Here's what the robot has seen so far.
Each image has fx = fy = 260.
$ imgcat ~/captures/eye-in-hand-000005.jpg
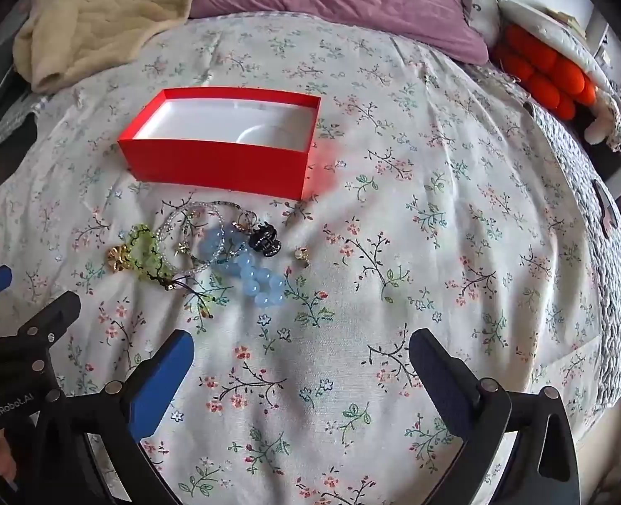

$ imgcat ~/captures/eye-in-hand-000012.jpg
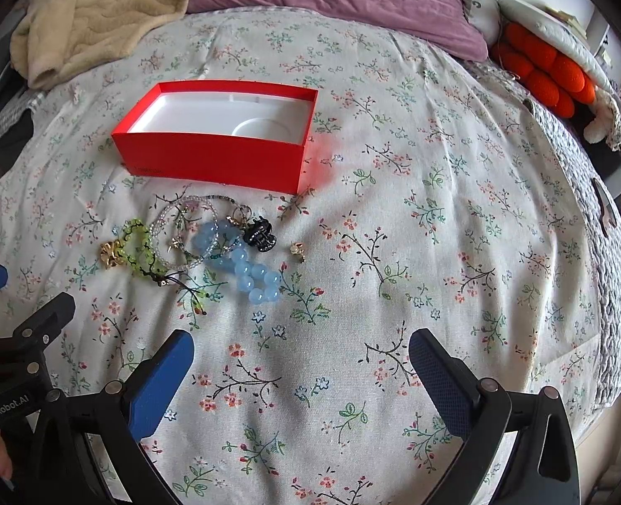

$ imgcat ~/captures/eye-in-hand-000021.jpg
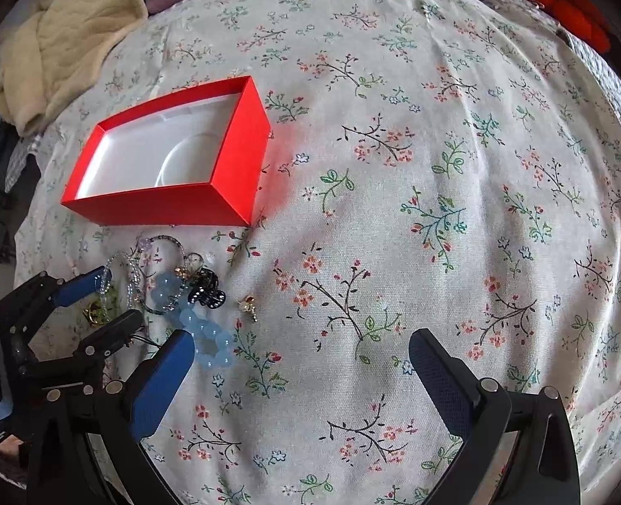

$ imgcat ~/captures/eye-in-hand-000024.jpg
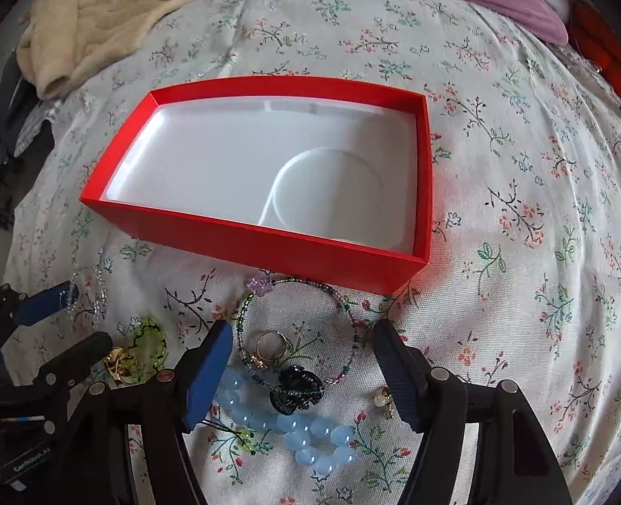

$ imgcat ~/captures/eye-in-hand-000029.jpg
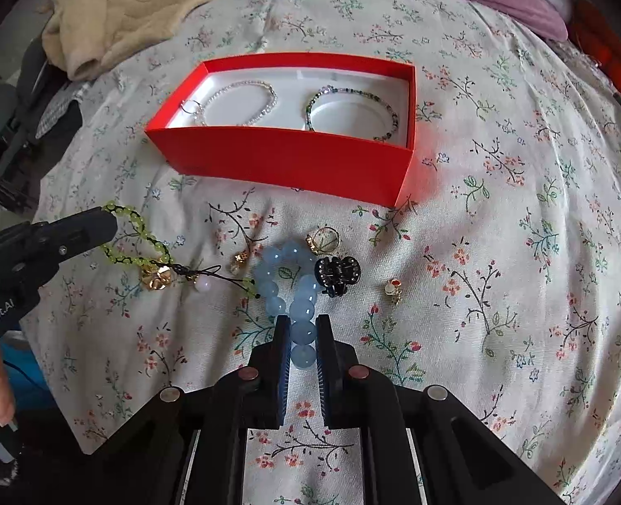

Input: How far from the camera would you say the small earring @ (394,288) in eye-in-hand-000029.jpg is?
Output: The depth is 0.141 m.
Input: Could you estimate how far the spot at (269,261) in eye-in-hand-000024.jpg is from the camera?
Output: About 0.116 m.
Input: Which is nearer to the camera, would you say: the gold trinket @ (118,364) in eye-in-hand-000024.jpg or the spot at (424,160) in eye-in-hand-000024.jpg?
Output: The spot at (424,160) in eye-in-hand-000024.jpg, it seems.
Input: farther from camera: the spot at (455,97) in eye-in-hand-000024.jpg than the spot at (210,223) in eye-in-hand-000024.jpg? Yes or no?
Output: Yes
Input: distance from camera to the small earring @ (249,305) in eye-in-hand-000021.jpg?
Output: About 0.155 m.
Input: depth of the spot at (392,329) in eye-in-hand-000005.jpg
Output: The spot at (392,329) in eye-in-hand-000005.jpg sits about 0.179 m away.
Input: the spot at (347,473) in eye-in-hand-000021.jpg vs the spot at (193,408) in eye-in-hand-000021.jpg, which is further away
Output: The spot at (193,408) in eye-in-hand-000021.jpg, I'd say.
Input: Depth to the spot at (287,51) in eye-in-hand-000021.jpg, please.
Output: It's 0.207 m away.
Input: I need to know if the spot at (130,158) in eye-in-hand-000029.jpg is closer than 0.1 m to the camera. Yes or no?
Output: No
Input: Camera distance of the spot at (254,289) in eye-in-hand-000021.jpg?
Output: It's roughly 0.157 m from the lens.
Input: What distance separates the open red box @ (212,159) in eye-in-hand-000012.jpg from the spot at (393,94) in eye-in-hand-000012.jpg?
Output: ~0.269 m
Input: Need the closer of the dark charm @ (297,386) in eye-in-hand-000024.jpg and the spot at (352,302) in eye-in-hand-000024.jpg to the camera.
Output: I'd say the dark charm @ (297,386) in eye-in-hand-000024.jpg.
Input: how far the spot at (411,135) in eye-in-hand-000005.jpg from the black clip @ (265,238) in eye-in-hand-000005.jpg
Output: Best guess: 0.230 m.
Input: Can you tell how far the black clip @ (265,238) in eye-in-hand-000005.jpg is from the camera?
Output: Approximately 0.196 m.
